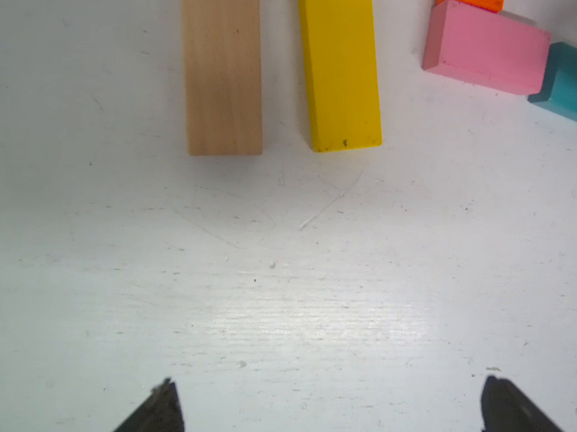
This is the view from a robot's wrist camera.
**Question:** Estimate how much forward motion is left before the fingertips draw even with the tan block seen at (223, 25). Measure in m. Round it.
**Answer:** 0.09 m

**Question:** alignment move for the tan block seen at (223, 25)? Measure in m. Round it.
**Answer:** Left 0.05 m, then up 0.08 m

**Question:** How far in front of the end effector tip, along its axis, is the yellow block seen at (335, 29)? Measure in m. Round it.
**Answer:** 0.10 m

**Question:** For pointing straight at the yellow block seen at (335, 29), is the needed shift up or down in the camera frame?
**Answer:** Up

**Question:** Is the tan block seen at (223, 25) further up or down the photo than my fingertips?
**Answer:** Up

